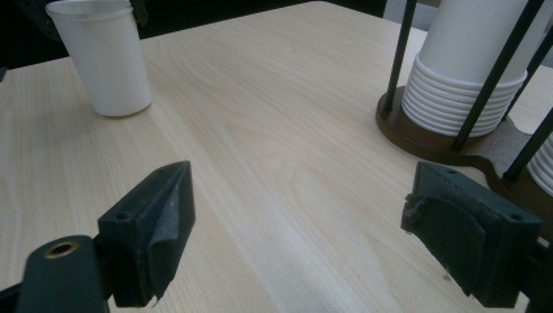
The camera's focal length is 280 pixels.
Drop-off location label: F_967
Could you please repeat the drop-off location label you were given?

The drop-off location label is F_967.

Depth of the cup at pixel column 104, row 55 from the viewer? A rough figure will do. Reply in plain English.

Maybe 9 in.

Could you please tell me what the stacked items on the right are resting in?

The stacked white cups are resting in a brown holder with dark upright rods.

What's the camera's distance to the spot at pixel column 478, row 71? A rough figure will do. Reply in plain English.

7 in from the camera.

what's the gap in depth from the spot at pixel column 330, row 238 to the spot at pixel column 381, row 28
A rough figure will do. Reply in plain English.

10 in, approximately.

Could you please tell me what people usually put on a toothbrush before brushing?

Toothpaste

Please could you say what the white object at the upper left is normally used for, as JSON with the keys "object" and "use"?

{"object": "cup", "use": "holding drinks"}

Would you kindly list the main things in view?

White cups, brown cup holder, light wood-look table, dark gripper jaws

